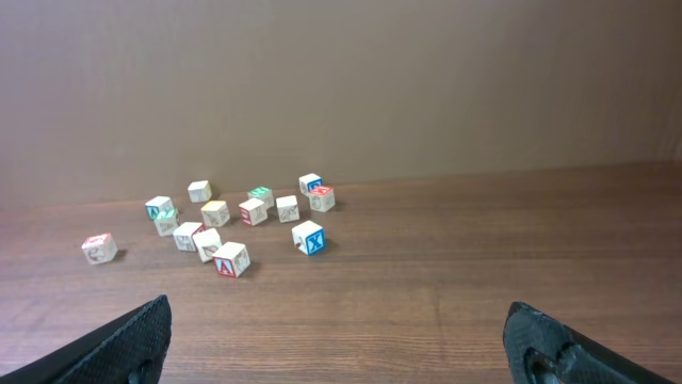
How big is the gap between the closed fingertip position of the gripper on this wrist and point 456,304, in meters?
0.290

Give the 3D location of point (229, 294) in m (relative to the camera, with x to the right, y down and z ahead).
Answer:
(-0.125, 0.120, 0.399)

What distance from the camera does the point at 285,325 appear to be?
0.347 metres

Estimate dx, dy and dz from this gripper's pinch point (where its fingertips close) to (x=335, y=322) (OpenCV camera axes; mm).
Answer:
(-2, 95, 247)

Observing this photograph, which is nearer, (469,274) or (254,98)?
(469,274)

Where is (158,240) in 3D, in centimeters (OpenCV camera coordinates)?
(-27.8, 7.6, 53.2)

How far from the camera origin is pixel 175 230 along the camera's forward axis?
49.2 cm

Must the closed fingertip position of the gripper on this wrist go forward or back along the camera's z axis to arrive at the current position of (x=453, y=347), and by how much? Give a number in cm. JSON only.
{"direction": "forward", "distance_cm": 20.7}

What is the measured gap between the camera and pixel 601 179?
549 millimetres

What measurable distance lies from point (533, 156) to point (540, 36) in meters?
0.194

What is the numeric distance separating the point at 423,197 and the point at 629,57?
1.233 ft

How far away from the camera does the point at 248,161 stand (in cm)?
64.3

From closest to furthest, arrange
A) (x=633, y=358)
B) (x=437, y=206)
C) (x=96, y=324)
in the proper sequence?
(x=633, y=358)
(x=96, y=324)
(x=437, y=206)

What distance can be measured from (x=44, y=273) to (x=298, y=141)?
423mm

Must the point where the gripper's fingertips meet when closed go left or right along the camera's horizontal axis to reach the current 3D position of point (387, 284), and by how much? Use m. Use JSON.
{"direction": "right", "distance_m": 0.056}

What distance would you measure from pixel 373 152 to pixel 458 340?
0.375m

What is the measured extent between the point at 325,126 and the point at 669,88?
1.793 feet

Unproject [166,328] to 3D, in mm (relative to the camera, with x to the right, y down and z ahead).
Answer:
(-47, 37, 93)

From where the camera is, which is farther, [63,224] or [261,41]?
[63,224]

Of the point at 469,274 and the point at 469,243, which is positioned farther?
the point at 469,243

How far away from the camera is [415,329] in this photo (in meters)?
0.324

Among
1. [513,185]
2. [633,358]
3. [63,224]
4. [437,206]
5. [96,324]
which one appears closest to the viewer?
[633,358]

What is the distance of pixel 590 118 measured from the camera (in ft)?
1.856

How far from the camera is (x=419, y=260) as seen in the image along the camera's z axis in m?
0.415

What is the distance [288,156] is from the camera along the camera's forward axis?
2.077 ft

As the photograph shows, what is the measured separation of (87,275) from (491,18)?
68.3 centimetres

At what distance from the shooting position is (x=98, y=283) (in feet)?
1.469
